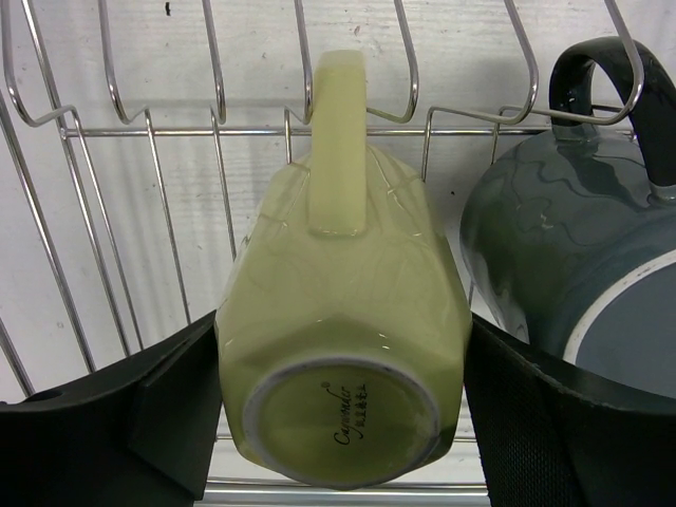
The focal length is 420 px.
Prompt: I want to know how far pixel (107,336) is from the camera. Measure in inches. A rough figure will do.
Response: 10

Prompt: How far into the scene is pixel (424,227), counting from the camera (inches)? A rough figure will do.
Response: 5

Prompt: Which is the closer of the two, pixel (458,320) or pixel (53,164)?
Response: pixel (458,320)

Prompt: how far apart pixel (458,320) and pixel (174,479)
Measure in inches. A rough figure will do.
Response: 3

